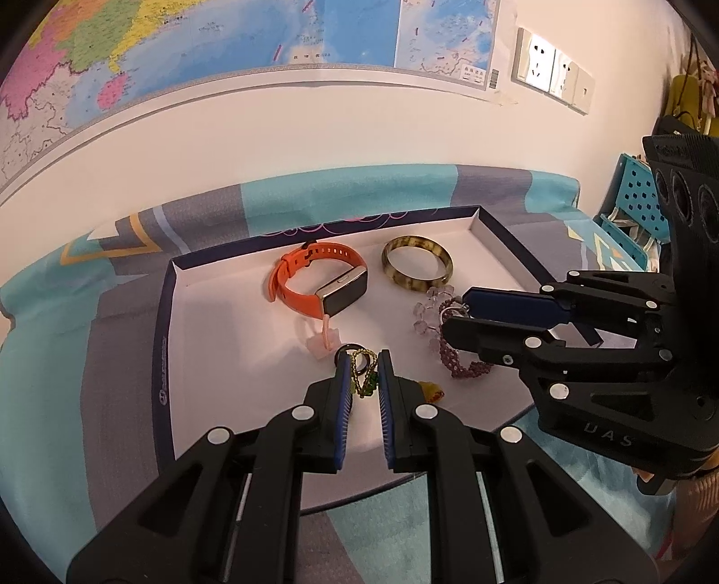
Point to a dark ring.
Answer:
(348, 346)

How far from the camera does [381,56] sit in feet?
0.65

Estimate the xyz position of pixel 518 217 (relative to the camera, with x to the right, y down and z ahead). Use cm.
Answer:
(21.8, -10.0, 33.0)

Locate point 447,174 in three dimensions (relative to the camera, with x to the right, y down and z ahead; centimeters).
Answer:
(10.6, -14.1, 30.9)

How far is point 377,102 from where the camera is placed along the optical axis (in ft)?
0.77

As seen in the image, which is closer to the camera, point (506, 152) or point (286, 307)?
point (286, 307)

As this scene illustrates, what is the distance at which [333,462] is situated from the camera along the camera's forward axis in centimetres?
6.6

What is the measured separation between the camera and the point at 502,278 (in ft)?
0.77

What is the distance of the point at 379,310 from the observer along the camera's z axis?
19.8cm

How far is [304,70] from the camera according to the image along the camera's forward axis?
7.43 inches

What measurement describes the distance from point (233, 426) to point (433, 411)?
0.12m

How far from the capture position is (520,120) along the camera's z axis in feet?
0.99

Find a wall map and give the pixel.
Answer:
(224, 45)

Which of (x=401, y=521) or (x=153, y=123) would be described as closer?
(x=401, y=521)

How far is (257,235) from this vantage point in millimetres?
264

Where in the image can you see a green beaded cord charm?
[365, 376]

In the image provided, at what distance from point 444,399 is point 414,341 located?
0.04m

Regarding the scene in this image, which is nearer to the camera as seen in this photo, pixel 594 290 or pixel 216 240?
pixel 594 290

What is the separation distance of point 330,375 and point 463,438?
10.8 centimetres

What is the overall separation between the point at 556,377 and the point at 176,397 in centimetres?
19.0
